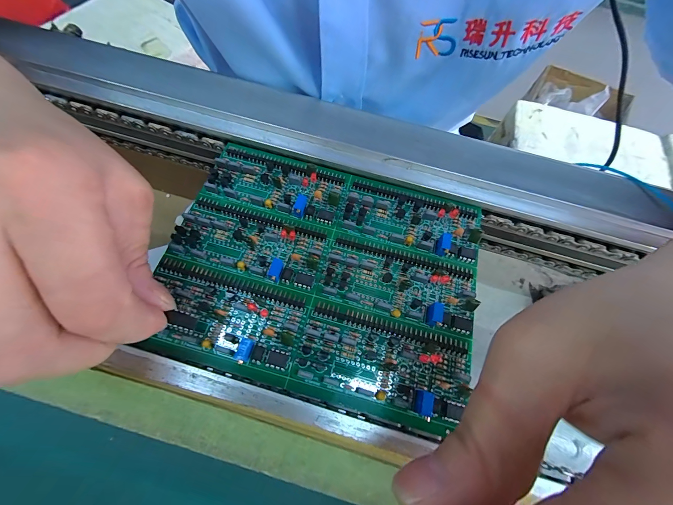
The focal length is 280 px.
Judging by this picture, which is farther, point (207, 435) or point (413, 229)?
point (413, 229)

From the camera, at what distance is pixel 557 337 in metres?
0.071

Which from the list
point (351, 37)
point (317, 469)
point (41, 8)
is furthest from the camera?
point (41, 8)

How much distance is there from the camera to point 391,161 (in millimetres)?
176

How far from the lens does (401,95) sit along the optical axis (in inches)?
7.51

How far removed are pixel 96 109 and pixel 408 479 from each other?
268 millimetres

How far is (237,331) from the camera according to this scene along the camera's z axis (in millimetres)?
138

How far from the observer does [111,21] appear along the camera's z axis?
638 mm

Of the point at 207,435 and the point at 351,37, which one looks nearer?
the point at 207,435

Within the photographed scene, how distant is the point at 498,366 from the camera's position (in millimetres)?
79

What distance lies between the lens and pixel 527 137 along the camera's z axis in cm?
54.0

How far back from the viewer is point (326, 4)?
0.485ft

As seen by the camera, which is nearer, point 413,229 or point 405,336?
point 405,336

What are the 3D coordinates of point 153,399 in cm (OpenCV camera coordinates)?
(-7.2, 5.8, 11.1)

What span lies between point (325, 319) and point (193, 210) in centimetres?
9.7

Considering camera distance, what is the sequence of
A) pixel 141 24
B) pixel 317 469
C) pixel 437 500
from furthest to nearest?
pixel 141 24, pixel 317 469, pixel 437 500

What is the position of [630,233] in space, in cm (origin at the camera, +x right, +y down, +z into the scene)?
(17.1, -1.1, 16.5)

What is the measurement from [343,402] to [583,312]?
0.098m

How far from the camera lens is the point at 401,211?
165 mm

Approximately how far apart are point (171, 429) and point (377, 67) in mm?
213

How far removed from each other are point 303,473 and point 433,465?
2.11 inches

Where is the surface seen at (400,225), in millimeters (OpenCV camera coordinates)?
(38, -16, 168)

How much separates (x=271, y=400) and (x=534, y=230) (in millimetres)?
178
